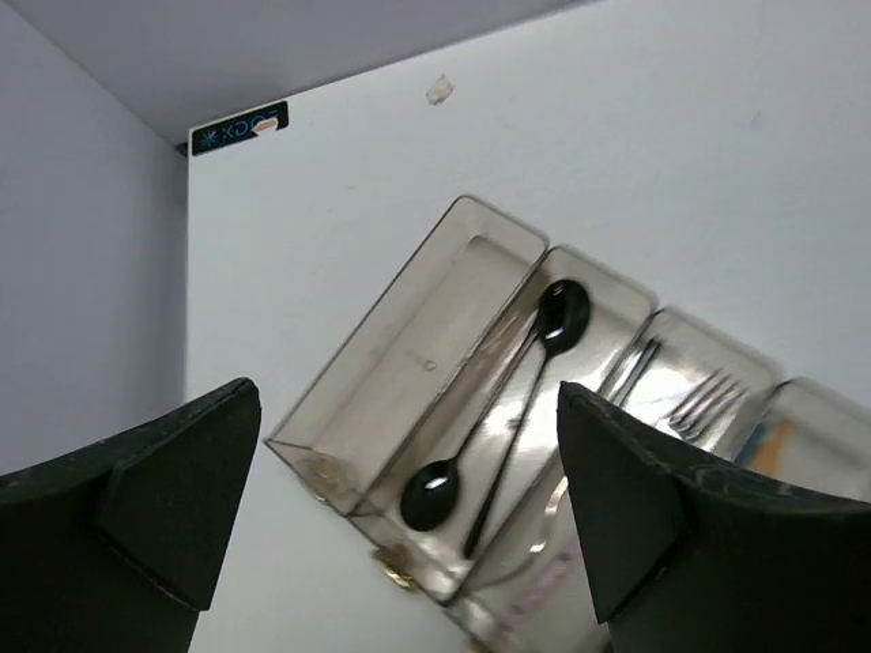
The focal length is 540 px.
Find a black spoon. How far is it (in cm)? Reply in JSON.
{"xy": [430, 495], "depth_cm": 36.2}
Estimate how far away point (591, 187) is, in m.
0.430
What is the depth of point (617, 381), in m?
0.377
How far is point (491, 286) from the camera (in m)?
0.424
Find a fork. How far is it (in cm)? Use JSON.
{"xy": [715, 395], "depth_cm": 36.0}
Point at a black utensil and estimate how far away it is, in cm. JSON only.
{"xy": [564, 305], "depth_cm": 38.6}
